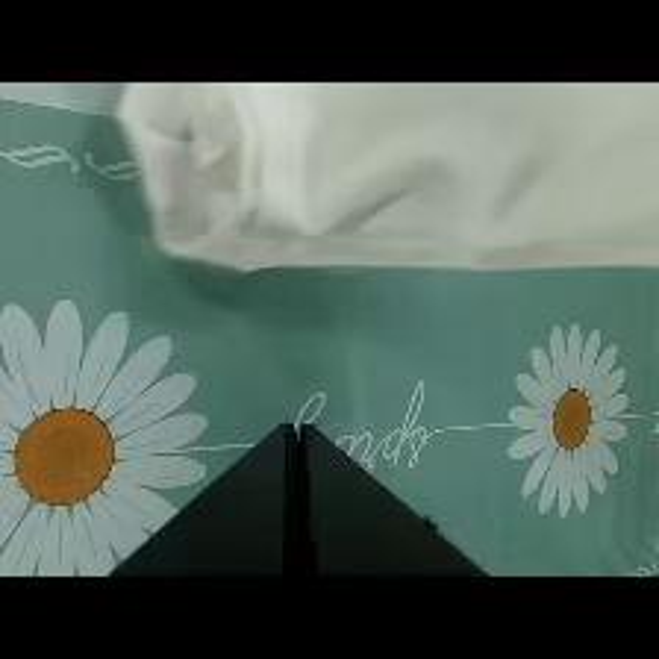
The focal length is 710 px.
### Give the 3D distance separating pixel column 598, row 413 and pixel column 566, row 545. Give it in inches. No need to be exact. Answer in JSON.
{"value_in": 3}

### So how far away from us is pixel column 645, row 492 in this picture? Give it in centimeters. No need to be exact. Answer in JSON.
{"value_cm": 50}

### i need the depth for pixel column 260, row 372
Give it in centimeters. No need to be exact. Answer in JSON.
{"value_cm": 32}

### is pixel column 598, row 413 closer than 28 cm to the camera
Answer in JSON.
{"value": false}

